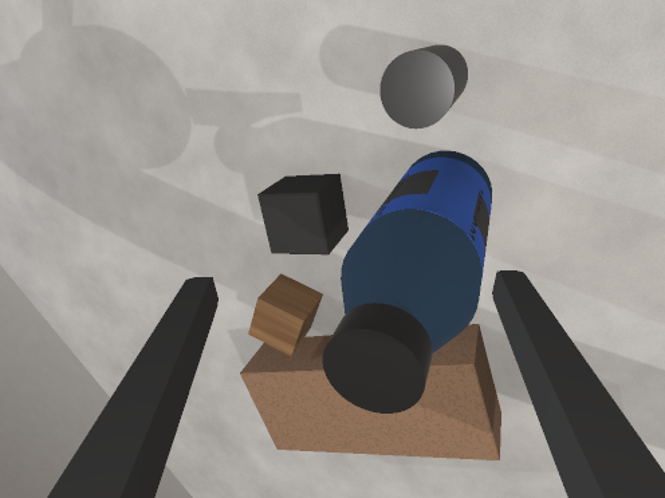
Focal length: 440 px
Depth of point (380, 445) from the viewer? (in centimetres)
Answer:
I'd estimate 30.0 cm.
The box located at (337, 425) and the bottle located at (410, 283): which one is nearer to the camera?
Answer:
The bottle is closer.
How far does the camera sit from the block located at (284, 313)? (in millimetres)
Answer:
Maybe 287 mm.
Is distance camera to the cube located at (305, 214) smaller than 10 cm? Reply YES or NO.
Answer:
NO.
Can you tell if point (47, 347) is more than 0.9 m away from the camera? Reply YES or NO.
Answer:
YES.
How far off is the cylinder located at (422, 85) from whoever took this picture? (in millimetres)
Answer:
Looks like 171 mm.
